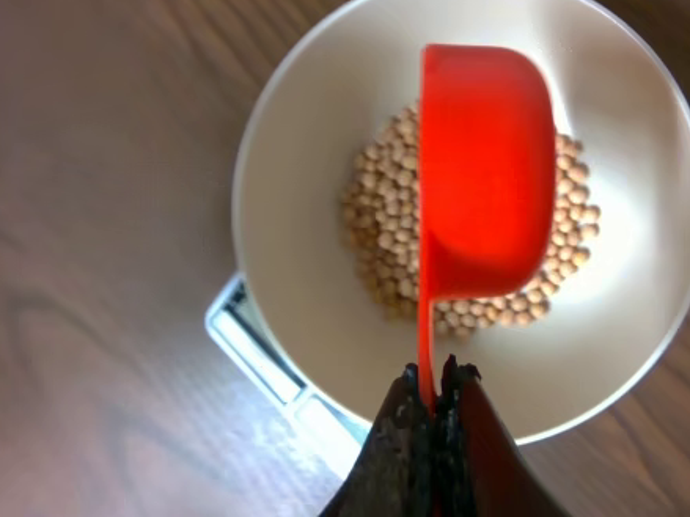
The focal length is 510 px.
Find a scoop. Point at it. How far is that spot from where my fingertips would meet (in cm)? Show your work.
Where the fingertips would meet: at (420, 418), depth ≈ 9.5 cm
Scoop: at (486, 124), depth ≈ 9.0 cm
Ahead = object depth - fingertip depth = 9.0 - 9.5 = -0.5 cm
Right of the fingertips ≈ 1.2 cm
Down from the fingertips ≈ -5.4 cm
Total distance = √(ahead² + right² + down²) = √((-0.5)² + 1.2² + (-5.4)²) = 5.6 cm
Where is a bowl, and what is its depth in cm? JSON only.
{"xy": [560, 366], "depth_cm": 19.6}
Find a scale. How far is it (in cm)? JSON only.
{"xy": [333, 432], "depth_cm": 28.2}
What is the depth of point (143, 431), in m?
0.33
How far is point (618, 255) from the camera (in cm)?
20.9
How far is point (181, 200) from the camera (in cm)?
31.6
